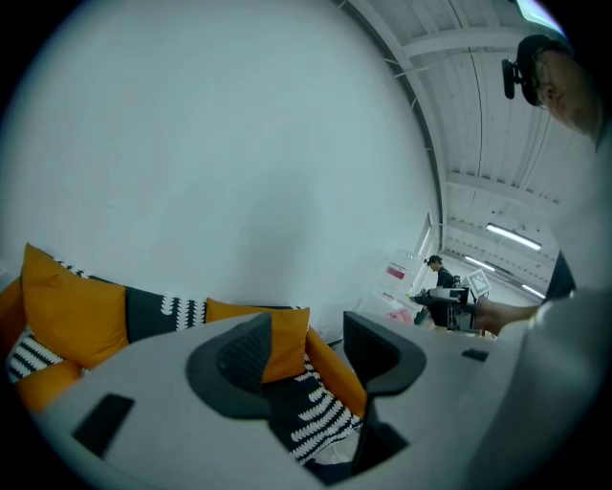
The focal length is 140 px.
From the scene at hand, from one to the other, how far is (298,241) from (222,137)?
0.542m

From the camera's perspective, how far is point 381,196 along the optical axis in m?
1.004

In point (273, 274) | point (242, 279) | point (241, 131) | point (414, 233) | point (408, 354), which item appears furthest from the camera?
point (414, 233)

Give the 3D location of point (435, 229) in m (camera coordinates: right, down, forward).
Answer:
(3.391, -0.407, 3.058)

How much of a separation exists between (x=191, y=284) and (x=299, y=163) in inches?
26.78

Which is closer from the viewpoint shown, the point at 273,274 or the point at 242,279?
the point at 242,279

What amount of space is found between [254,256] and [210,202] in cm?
28.2

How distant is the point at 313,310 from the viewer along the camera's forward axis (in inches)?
38.50

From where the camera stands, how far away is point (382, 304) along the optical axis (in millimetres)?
1123

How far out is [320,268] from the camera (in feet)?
2.852

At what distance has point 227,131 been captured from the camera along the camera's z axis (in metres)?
0.384

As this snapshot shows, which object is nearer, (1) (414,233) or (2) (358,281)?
(2) (358,281)

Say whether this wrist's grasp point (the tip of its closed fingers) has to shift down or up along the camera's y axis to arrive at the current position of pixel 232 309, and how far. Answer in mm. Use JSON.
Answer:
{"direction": "down", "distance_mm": 208}

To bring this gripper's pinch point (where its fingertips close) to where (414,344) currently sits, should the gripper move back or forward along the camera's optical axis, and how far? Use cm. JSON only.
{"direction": "back", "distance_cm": 6.3}

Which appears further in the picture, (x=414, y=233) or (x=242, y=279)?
(x=414, y=233)

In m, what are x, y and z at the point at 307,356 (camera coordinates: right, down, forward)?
(0.002, 0.677, 0.743)

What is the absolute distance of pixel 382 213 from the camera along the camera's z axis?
1.084 m

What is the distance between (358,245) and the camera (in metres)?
1.018

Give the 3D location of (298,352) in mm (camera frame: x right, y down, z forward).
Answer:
(-42, 548, 630)

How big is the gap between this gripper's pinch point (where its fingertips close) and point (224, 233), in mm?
516

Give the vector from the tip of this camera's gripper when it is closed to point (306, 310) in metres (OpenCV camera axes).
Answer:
(-0.011, 0.320, 0.661)

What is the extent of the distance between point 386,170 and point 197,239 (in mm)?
1252

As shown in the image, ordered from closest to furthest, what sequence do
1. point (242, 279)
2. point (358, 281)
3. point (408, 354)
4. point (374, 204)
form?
point (408, 354) → point (242, 279) → point (374, 204) → point (358, 281)

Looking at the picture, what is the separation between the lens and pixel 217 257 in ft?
1.681

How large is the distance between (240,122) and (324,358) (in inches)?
45.05

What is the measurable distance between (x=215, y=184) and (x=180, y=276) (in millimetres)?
372

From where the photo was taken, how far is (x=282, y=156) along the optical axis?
52.7 centimetres
